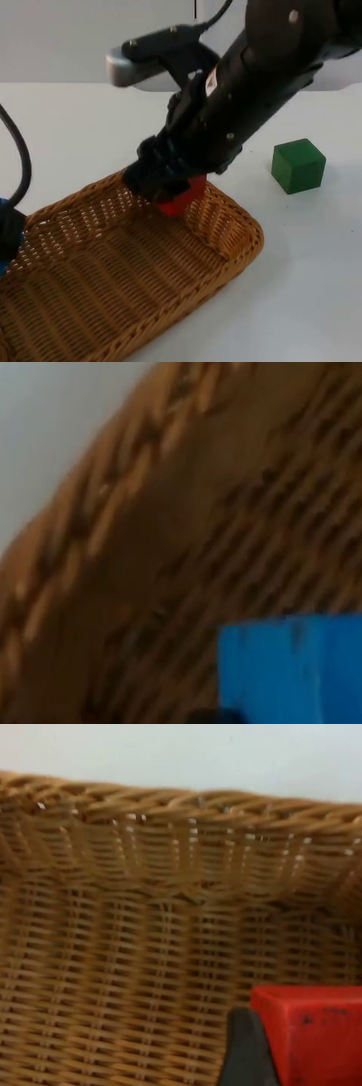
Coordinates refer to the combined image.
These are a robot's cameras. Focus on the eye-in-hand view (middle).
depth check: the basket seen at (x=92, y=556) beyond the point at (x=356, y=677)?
Yep

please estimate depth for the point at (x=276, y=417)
That's 230 mm.

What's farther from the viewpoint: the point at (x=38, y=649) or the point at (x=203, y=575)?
the point at (x=203, y=575)

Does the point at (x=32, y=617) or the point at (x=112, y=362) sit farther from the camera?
I think the point at (x=112, y=362).

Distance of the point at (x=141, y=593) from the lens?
Depth: 221 mm.

